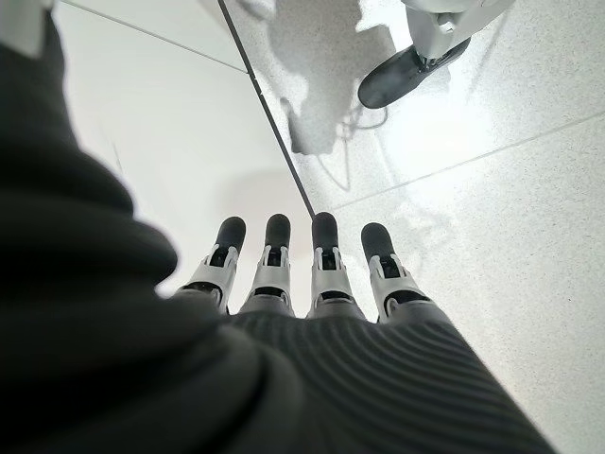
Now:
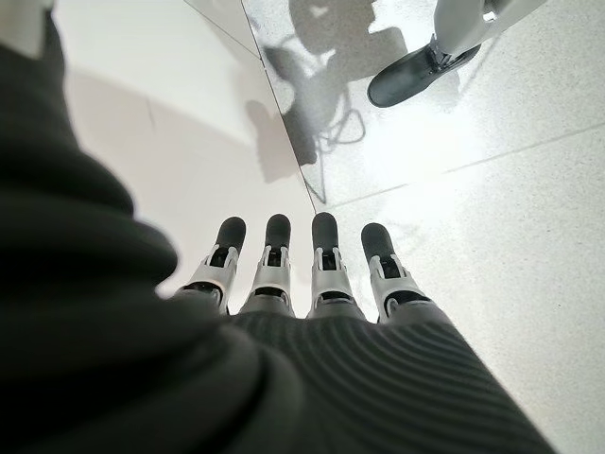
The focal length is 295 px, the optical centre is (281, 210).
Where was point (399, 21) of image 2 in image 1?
[386, 19]
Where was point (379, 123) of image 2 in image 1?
[372, 125]
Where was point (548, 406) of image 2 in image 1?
[563, 401]
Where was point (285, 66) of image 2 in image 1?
[275, 75]
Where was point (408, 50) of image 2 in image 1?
[397, 49]
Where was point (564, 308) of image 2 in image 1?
[575, 303]
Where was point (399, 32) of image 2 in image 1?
[386, 31]
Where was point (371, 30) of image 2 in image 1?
[359, 30]
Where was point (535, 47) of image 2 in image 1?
[529, 36]
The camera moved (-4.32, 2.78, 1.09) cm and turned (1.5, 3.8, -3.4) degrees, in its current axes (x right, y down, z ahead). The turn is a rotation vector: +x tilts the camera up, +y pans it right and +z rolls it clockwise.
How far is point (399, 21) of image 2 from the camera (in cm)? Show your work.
In image 1: (386, 19)
Lens distortion: too large to triangulate
Depth: about 52.7 cm
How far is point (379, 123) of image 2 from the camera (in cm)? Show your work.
In image 1: (372, 125)
Lens distortion: small
Corrected for the turn = (372, 125) rotated by (-1.5, -3.8, 3.4) degrees = (355, 140)
Shift in x = 355 - 379 = -24 px
Pixels from centre = 355 - 281 = 74 px
Depth = (focal length * move right - pixels from centre * move ahead) / shift = (295 * (-4.32) - 74 * 1.09) / (-24) = (-1274.4 - 80.66) / (-24) = -1355.06 / (-24) = 56.5 cm
